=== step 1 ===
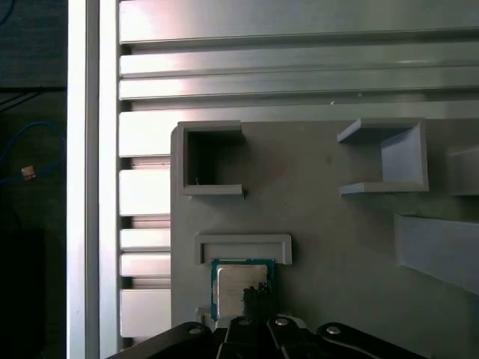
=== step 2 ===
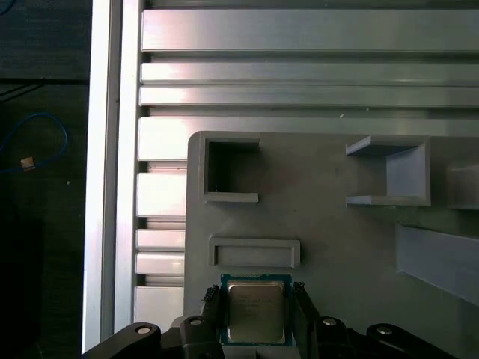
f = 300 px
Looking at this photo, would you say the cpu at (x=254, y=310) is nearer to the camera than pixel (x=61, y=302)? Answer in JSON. {"answer": true}
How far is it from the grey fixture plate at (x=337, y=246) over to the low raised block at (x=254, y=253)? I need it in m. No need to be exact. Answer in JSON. {"answer_m": 0.06}
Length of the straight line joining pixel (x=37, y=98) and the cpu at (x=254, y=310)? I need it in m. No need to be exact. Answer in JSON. {"answer_m": 1.30}
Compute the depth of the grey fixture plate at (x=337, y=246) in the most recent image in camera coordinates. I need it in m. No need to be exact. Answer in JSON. {"answer_m": 0.20}
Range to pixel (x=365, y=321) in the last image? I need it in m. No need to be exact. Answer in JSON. {"answer_m": 0.20}
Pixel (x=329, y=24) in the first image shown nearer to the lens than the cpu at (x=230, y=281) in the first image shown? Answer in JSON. {"answer": false}
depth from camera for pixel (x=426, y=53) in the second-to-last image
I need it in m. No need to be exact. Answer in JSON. {"answer_m": 0.20}
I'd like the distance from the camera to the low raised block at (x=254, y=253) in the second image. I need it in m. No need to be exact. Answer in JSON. {"answer_m": 0.19}
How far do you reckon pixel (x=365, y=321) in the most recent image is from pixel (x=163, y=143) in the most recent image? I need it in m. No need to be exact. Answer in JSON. {"answer_m": 0.18}
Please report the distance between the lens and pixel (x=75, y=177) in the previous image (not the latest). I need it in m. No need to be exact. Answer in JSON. {"answer_m": 0.20}
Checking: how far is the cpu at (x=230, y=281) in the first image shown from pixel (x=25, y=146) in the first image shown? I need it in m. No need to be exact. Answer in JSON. {"answer_m": 1.24}
